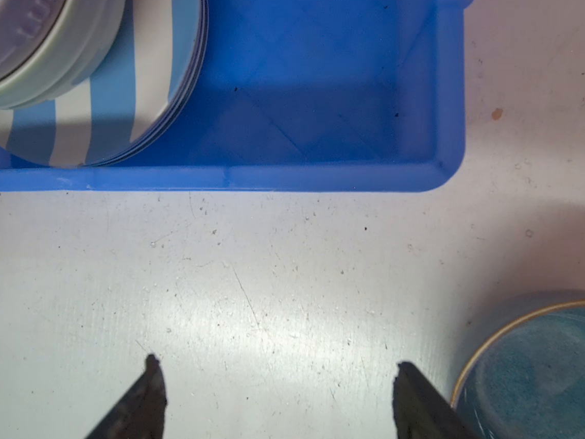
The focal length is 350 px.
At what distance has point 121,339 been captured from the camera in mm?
300

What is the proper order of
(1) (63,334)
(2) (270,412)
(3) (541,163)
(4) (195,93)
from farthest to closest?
(1) (63,334)
(2) (270,412)
(4) (195,93)
(3) (541,163)

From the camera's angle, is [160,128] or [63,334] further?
[63,334]

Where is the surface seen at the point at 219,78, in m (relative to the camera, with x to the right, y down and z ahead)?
(-0.058, -0.103, 0.256)

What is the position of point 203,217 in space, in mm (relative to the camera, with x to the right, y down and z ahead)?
(-72, -2, 275)

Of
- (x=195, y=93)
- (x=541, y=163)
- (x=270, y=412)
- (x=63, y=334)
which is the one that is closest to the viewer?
(x=541, y=163)

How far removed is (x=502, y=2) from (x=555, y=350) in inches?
8.46

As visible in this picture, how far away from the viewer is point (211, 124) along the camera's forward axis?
26.0 cm

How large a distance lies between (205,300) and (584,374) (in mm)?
262

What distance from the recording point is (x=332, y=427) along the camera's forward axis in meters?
0.275

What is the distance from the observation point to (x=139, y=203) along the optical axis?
0.932 ft

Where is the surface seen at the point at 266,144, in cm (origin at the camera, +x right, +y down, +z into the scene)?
(-2.1, -5.4, 25.5)

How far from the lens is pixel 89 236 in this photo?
0.296 m

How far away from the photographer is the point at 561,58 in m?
0.221

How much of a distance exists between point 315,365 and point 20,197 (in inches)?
11.49

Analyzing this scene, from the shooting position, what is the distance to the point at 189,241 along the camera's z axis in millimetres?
280

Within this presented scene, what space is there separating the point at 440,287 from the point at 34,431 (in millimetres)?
373

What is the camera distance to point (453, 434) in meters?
0.075

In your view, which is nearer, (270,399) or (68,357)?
(270,399)

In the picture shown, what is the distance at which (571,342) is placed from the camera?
0.235 meters

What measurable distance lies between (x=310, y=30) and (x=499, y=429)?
287 millimetres

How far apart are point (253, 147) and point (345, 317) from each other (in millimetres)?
136

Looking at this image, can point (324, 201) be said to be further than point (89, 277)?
No
